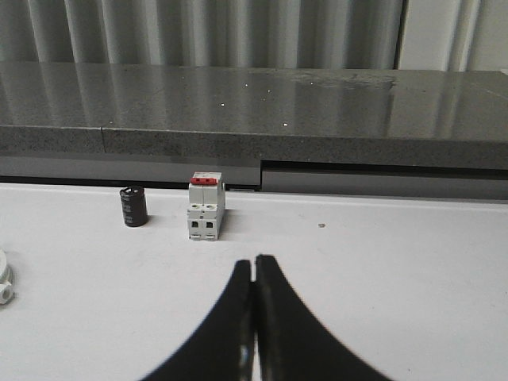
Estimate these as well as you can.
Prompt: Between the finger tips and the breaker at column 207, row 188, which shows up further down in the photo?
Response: the finger tips

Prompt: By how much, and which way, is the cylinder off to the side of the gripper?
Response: 6.1in left

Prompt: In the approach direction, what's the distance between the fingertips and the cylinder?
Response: 13.9in

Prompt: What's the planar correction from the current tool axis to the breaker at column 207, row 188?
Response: 2.3in left, then 3.9in down

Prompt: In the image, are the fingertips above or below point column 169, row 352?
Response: above

